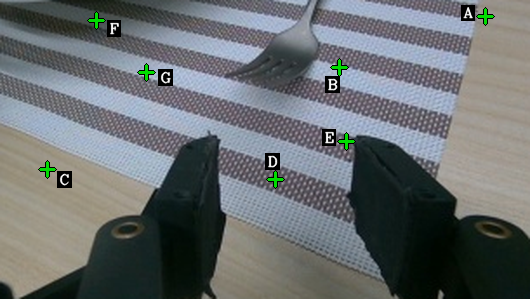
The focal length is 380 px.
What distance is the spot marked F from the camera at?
209 millimeters.
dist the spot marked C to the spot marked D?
100 millimeters.
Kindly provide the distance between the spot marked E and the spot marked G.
103 millimeters.
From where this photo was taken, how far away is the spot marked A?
177 millimeters.
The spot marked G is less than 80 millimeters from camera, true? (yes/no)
No.
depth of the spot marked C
162 millimeters.
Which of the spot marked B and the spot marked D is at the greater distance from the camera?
The spot marked B.
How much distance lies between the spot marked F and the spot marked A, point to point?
202 millimeters.
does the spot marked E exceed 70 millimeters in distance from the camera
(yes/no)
Yes.
